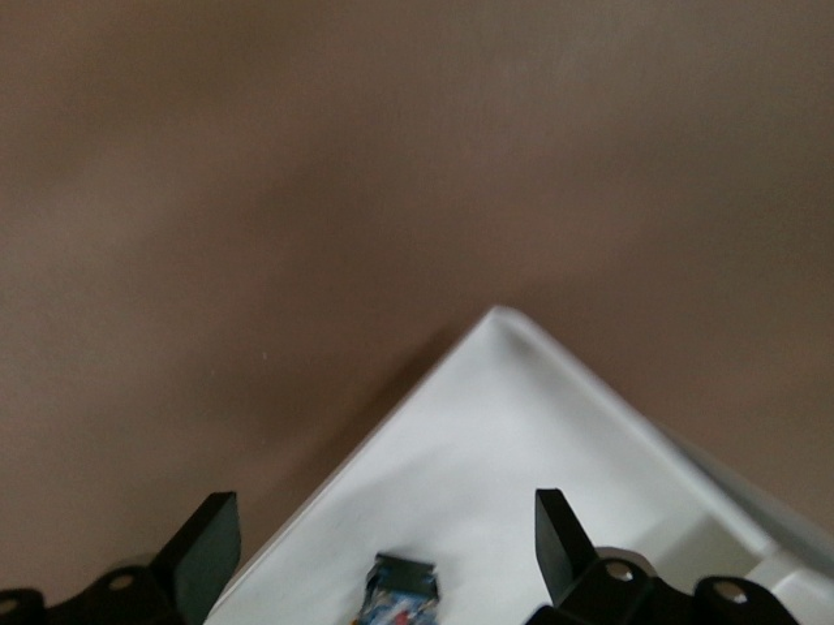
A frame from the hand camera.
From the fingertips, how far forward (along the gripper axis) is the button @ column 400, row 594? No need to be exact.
Approximately 9 centimetres.

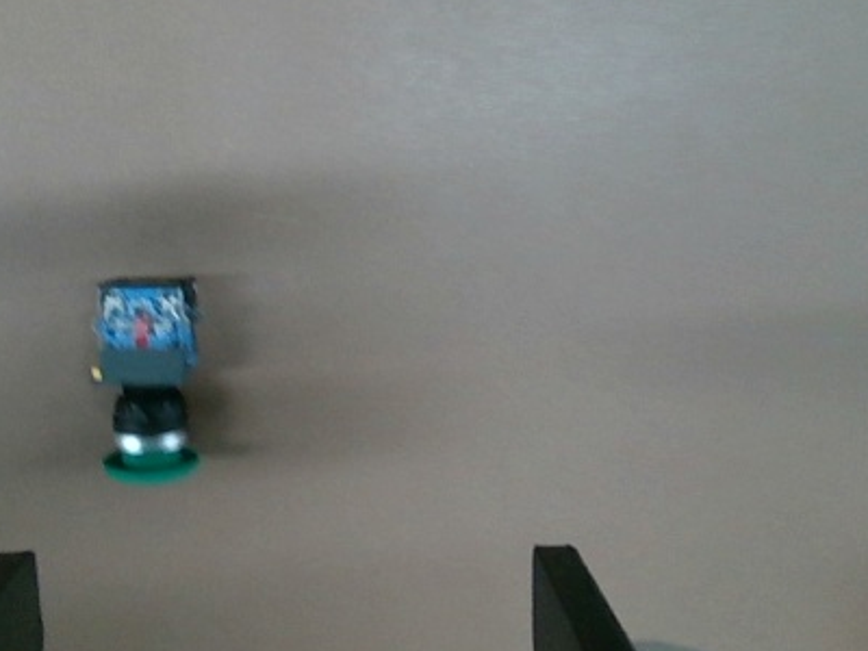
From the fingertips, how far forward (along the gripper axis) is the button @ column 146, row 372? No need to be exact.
Approximately 15 centimetres.

